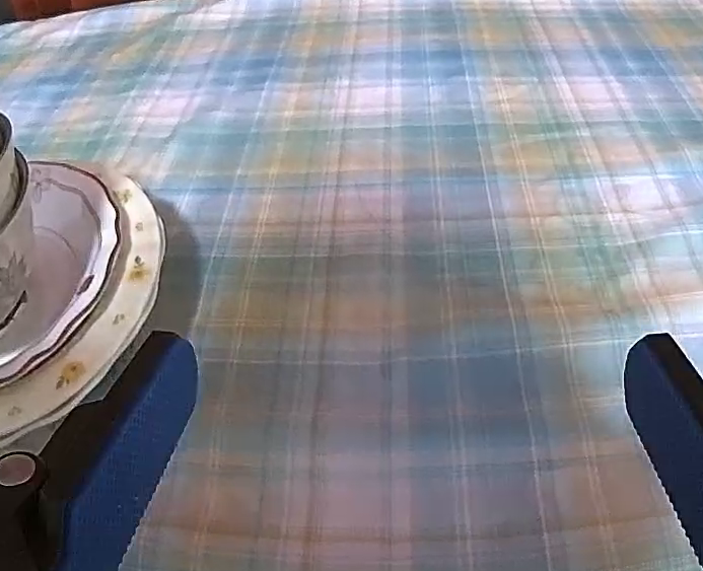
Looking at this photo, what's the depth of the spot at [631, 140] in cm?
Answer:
39.9 cm
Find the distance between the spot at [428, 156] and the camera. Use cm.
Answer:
40.5 cm
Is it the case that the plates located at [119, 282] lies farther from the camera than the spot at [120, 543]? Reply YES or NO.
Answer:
YES
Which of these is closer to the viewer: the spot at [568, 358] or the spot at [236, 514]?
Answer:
the spot at [236, 514]
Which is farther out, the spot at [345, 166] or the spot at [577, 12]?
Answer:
the spot at [577, 12]
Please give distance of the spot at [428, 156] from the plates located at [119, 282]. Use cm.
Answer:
21.8 cm
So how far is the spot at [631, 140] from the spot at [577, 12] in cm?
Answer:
22.4 cm
